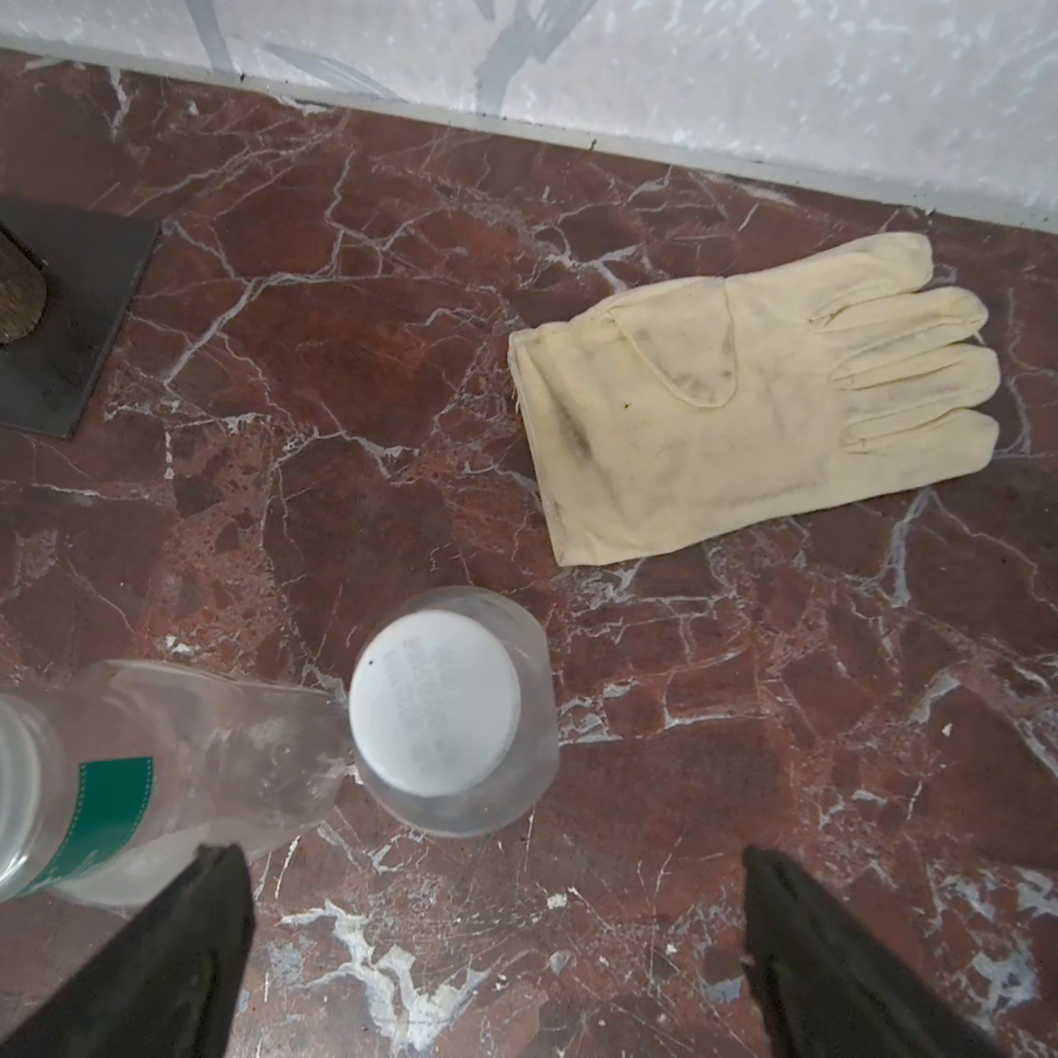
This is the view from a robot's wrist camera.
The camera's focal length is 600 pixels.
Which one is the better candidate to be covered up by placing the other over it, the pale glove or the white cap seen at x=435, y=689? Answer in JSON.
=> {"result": "the white cap"}
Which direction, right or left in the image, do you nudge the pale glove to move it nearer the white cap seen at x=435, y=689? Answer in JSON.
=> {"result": "left"}
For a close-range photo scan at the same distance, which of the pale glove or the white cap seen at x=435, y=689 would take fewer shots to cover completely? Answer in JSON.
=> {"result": "the white cap"}
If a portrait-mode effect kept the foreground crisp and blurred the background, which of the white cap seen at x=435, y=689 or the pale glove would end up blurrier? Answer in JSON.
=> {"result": "the pale glove"}
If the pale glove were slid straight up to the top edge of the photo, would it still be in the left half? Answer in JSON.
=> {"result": "no"}
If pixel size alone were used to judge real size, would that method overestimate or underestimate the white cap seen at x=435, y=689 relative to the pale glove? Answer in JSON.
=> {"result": "overestimate"}
